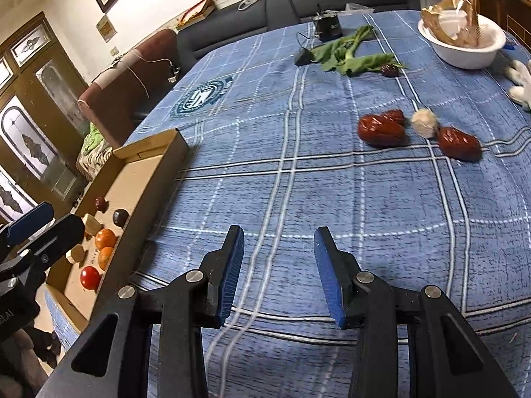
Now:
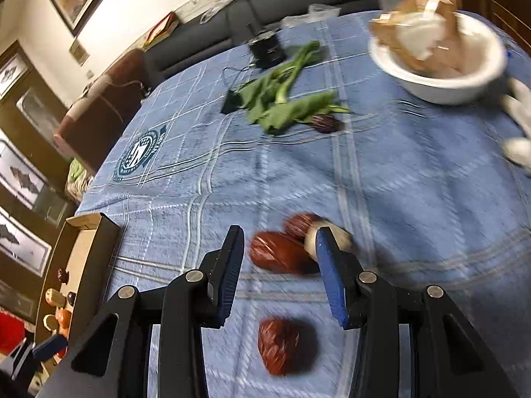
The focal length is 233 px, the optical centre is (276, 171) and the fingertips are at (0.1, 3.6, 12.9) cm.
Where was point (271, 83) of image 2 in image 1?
[339, 47]
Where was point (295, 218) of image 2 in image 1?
[387, 112]
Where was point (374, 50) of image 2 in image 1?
[420, 29]
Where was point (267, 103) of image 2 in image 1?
[339, 58]
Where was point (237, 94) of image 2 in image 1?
[310, 52]
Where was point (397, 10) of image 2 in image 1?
[436, 4]
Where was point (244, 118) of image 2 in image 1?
[319, 67]
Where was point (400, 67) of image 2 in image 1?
[438, 40]
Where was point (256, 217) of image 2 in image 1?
[350, 118]
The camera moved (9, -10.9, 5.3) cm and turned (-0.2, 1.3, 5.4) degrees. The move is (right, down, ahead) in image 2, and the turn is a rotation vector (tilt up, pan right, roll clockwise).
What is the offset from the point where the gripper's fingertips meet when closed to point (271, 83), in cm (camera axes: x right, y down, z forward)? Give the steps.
Same point in image 1: (339, 47)
Lens distortion: too large to triangulate
Estimated depth ~ 31.4 cm
Right of the camera ~ -0.8 cm
Down from the camera ~ -12.4 cm
From the fingertips = (right, down, depth) - fingertips = (-0.8, -12.4, 31.4) - (0.1, 3.6, 12.9) = (-0.9, -16.0, 18.5) cm
If I closed now, would that point be between the fingertips? no
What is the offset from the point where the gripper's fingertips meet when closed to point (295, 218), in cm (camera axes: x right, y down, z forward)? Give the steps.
Same point in image 1: (387, 112)
Lens distortion: too large to triangulate
Estimated depth ~ 17.3 cm
Right of the camera = (x - centre x) * depth / focal length = (295 - 276) * 17.3 / 233 = 1.4 cm
Down from the camera = (y - centre y) * depth / focal length = (218 - 171) * 17.3 / 233 = 3.5 cm
From the fingertips = (right, down, depth) - fingertips = (1.4, 3.5, 17.3) - (0.1, 3.6, 12.9) = (1.3, -0.1, 4.4) cm
If I closed now, would that point be between the fingertips? no
